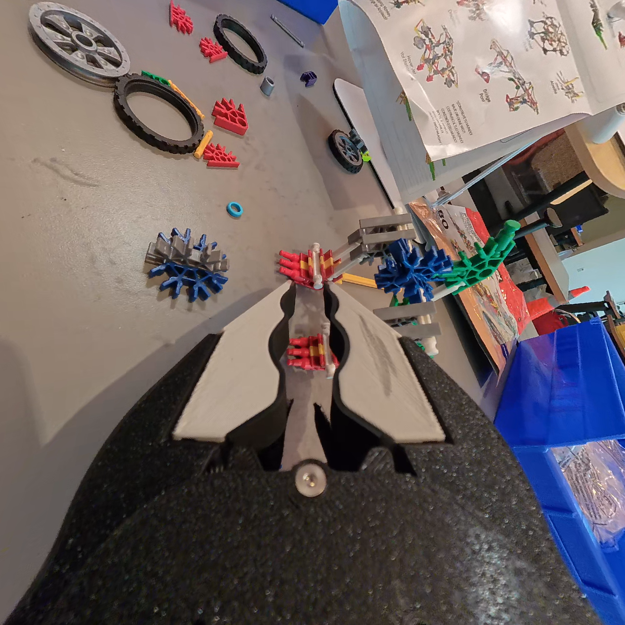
Q1. Which is further off, the spot at pixel (11, 411) or the spot at pixel (586, 573)? Use a full sentence.
A1. Comparing the spot at pixel (586, 573) and the spot at pixel (11, 411), the more distant object is the spot at pixel (586, 573).

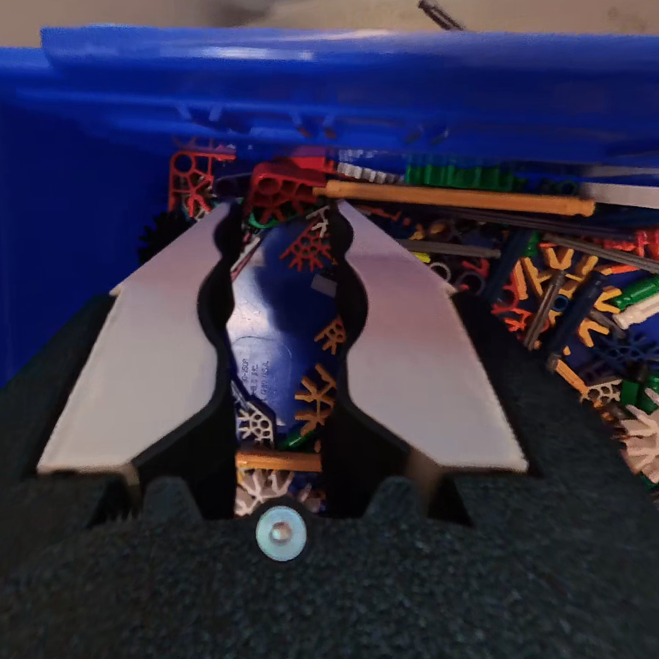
Q2. Which is further off, the spot at pixel (7, 359) or the spot at pixel (447, 82)? Use a full sentence.
A2. Comparing the spot at pixel (447, 82) and the spot at pixel (7, 359), the more distant object is the spot at pixel (7, 359).

